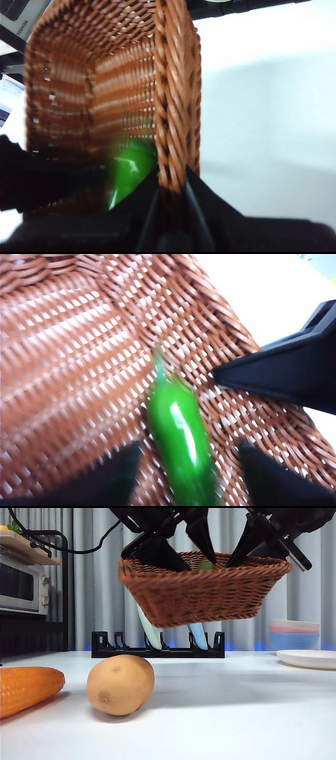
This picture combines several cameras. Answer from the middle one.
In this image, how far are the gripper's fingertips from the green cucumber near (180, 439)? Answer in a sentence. The Euclidean distance from the gripper fingertips to the green cucumber near (180, 439) is 9 millimetres.
